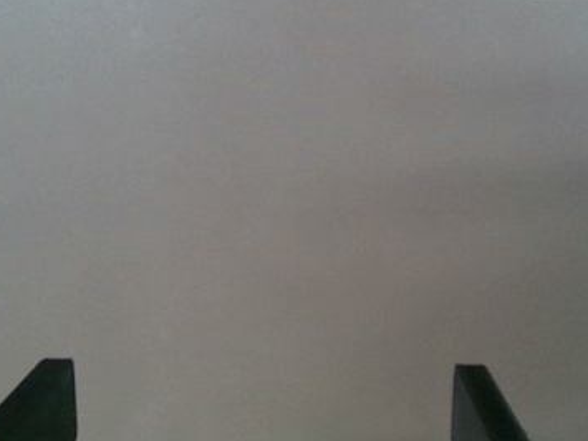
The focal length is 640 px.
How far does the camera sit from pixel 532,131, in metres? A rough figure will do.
0.61

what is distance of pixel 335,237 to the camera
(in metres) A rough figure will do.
0.64

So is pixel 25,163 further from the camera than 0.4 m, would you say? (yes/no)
Yes

